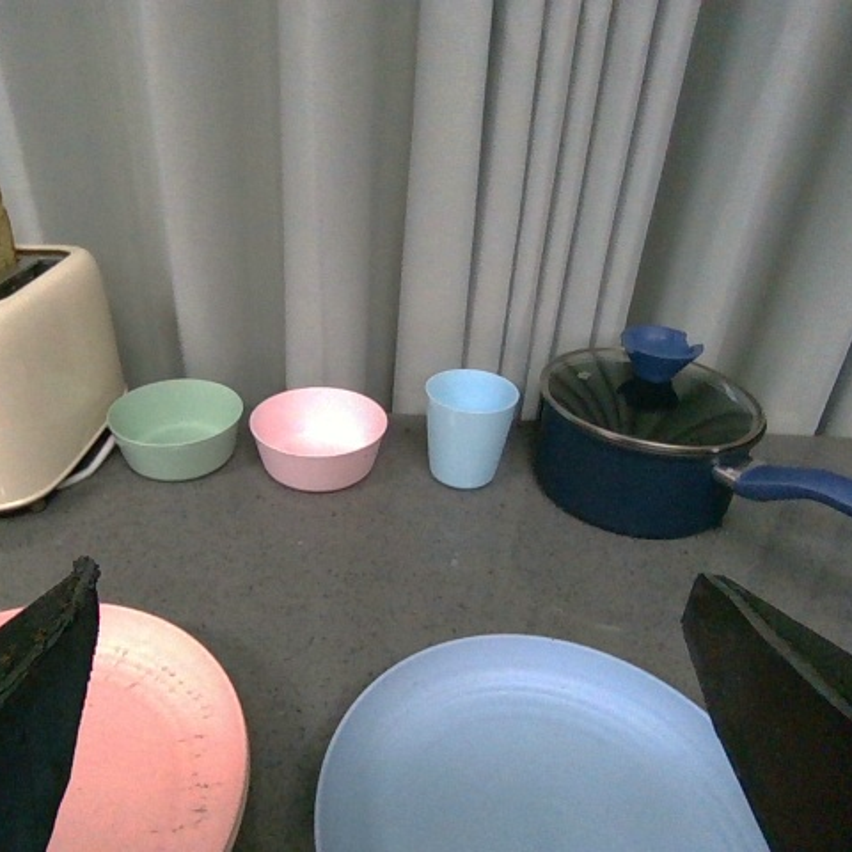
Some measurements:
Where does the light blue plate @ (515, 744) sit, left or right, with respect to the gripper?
Right
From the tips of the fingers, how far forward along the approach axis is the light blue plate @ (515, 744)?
17.2 centimetres
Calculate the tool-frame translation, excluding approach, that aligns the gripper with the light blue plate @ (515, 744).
9.3 centimetres to the right and 26.9 centimetres down
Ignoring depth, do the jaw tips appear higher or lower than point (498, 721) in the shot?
Higher
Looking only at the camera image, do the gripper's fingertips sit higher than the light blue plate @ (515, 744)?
Yes
